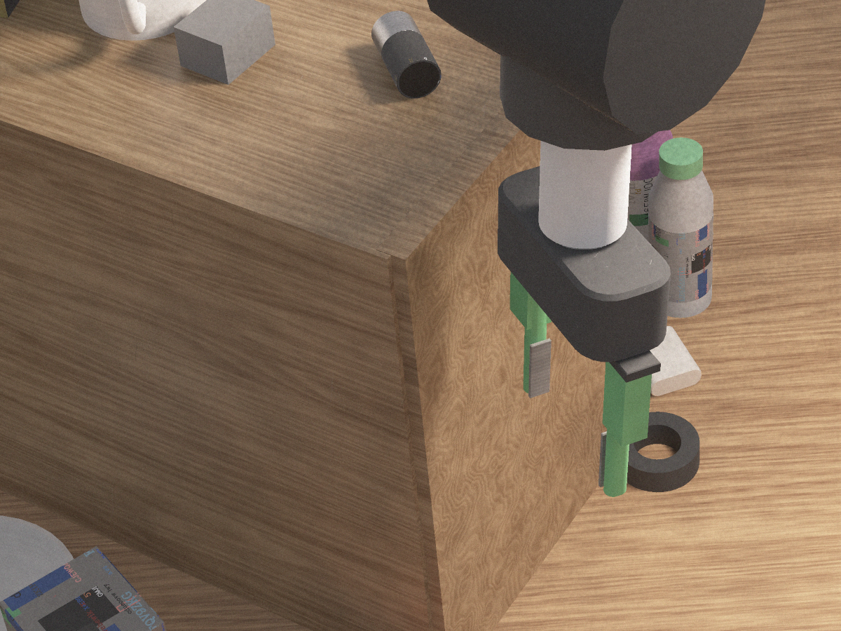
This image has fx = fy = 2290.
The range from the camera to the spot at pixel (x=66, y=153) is 1.28 metres.
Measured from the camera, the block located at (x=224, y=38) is 1.29 metres away.
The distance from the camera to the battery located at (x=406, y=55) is 1.26 metres.
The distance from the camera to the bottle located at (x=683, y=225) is 1.59 metres.
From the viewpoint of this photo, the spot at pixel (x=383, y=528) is 1.34 metres away.
